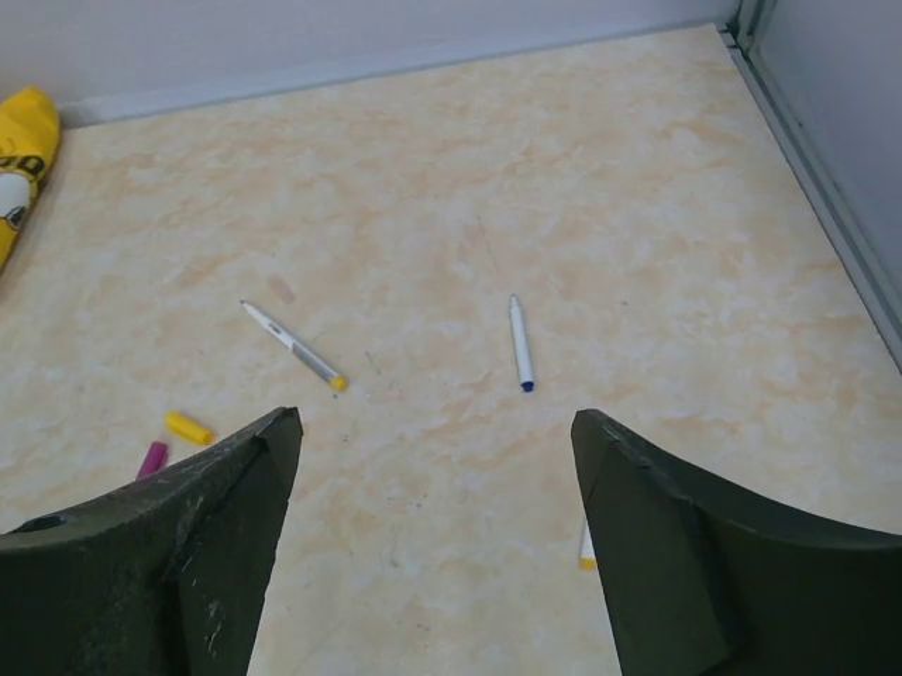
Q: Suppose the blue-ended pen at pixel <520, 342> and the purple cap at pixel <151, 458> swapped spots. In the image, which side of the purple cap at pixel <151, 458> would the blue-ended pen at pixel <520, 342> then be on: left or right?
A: Left.
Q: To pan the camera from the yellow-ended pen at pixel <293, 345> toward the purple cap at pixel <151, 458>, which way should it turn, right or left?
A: Left.
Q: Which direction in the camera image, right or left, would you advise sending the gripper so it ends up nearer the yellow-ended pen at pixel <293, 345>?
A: Left.
